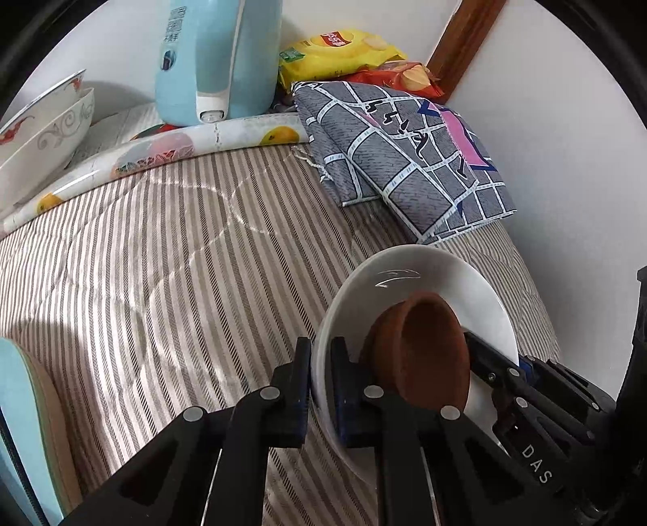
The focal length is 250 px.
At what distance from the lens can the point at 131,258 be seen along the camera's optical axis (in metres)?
0.136

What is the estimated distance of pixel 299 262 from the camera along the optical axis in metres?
0.168

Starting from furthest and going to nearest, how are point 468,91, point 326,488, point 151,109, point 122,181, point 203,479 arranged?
point 468,91 → point 151,109 → point 122,181 → point 326,488 → point 203,479

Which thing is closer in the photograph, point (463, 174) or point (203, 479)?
point (203, 479)

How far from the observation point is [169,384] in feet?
0.368

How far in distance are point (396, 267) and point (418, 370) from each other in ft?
0.185

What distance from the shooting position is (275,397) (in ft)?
0.243

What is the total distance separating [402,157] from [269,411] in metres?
0.174

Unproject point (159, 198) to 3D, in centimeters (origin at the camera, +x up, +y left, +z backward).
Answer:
(6.6, 12.8, -16.1)

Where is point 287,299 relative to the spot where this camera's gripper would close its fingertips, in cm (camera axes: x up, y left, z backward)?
(2.3, 2.0, -2.4)

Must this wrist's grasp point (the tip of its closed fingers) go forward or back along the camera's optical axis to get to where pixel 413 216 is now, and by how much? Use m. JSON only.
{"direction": "forward", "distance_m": 0.029}

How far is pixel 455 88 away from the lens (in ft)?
1.137

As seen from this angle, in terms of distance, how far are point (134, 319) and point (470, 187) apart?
0.333 meters

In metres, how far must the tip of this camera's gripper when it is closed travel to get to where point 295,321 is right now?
0.026

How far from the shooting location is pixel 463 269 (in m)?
0.124

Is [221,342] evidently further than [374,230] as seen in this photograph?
No

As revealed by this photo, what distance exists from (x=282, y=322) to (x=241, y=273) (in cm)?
4.2

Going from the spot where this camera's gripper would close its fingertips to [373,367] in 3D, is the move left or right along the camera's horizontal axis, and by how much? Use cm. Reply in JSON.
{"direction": "right", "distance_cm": 2.3}

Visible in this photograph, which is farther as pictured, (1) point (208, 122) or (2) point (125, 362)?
(1) point (208, 122)

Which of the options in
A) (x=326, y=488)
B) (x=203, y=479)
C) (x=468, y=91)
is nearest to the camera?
(x=203, y=479)

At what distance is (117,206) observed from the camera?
147 millimetres

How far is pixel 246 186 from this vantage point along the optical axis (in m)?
0.187

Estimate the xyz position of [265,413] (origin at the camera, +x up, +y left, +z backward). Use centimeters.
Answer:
(-4.2, 1.7, -6.9)

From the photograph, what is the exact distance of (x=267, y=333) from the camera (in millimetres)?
142

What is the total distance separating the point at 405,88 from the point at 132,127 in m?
0.340

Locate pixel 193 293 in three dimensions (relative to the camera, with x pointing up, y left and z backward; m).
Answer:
(-0.008, 0.078, -0.140)

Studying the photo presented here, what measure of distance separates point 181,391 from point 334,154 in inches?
7.95
